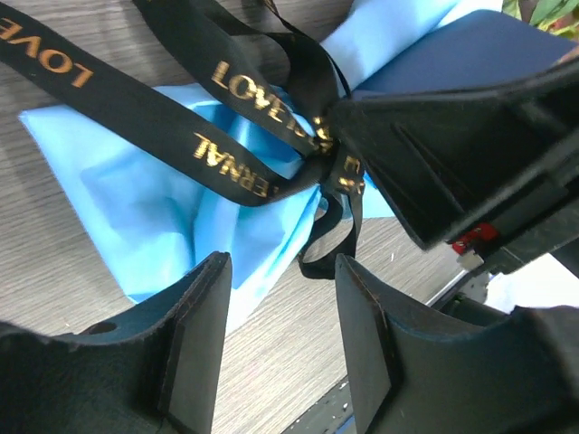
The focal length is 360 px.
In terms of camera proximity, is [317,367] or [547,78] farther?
[317,367]

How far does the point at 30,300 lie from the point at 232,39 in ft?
0.503

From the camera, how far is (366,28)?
0.669 ft

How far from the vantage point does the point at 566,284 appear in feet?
2.054

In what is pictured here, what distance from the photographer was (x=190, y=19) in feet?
0.464

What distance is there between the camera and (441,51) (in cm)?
21.1

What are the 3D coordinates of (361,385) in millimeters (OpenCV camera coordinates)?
(21, 49, 104)

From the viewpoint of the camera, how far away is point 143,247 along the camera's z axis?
0.522ft

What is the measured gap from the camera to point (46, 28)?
136mm

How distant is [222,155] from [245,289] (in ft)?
0.214

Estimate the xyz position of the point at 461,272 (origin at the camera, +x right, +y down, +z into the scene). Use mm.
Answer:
(228, 72, 471)

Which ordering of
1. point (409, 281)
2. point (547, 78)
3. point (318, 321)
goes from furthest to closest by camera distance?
point (409, 281) > point (318, 321) > point (547, 78)

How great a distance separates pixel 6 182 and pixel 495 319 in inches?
18.17

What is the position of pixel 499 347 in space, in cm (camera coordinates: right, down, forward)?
(2.5, 1.5, 4.2)

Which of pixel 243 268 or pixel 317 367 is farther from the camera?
pixel 317 367

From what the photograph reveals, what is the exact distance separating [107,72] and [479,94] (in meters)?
0.141

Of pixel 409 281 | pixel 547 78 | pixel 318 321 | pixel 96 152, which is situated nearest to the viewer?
pixel 547 78

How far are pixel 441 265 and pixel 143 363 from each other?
0.425 m

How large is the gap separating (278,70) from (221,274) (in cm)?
15.2

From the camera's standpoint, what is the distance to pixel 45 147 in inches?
5.35

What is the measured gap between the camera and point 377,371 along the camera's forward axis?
0.086 m

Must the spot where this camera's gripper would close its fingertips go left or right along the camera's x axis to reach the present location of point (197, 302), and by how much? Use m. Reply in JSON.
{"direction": "left", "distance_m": 0.022}

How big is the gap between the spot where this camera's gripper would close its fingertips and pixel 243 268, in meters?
0.031

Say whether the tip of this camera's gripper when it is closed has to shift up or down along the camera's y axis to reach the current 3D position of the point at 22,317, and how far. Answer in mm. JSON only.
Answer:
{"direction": "down", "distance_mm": 29}

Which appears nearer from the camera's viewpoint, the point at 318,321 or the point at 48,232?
the point at 48,232

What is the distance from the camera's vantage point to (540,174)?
0.120 metres

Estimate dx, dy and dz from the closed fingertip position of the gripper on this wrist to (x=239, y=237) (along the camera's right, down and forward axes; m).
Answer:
(-0.021, -0.009, 0.024)
